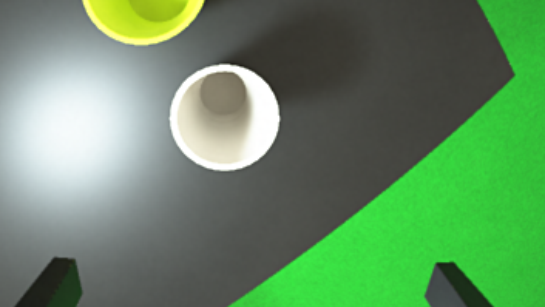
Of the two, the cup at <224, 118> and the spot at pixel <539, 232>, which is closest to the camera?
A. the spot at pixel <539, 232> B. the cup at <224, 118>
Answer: B
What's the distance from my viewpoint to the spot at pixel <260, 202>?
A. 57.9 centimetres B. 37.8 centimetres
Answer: B
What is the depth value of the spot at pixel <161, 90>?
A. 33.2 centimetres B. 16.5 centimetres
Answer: A
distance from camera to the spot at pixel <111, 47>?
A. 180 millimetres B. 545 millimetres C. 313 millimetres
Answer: C
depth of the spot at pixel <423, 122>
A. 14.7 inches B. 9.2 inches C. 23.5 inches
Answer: A
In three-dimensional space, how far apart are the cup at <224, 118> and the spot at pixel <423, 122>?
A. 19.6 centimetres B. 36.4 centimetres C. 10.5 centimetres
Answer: A
